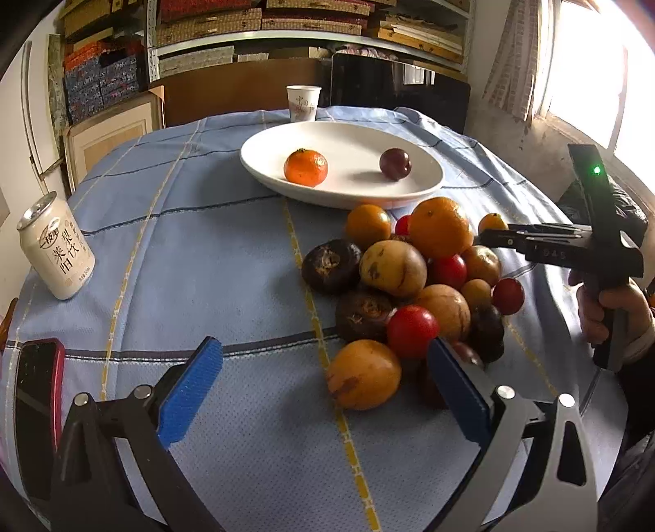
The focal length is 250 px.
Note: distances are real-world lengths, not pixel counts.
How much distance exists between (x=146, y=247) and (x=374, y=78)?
1.368 metres

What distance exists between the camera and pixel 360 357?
0.122 meters

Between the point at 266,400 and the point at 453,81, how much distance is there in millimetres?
1812

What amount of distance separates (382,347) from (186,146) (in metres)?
0.472

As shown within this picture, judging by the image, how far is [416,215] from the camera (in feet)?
0.564

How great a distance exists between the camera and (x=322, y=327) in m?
0.164

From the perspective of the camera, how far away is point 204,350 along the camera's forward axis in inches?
3.64

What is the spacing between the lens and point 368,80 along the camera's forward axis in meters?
1.039

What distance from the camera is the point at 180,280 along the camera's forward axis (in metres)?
0.179

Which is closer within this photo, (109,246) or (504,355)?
(504,355)

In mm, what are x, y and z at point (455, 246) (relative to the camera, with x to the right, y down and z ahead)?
(93, -17, 161)

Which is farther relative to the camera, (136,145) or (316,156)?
(136,145)

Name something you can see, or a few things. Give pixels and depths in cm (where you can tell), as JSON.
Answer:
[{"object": "paper cup", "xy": [302, 102], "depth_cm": 43.4}, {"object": "tangerine", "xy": [306, 167], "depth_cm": 23.8}, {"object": "dark plum", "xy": [394, 164], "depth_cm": 27.6}, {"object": "white oval plate", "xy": [369, 197], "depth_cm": 20.6}, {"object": "white drink can", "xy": [55, 252]}, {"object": "red phone", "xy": [37, 409]}]

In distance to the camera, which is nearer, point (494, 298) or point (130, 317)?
point (130, 317)

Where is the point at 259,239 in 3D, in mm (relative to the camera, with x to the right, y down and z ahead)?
(-57, -27, 217)

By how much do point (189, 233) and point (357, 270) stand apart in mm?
163

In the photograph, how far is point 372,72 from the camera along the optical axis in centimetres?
100.7

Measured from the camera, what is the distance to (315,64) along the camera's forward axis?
0.993 metres
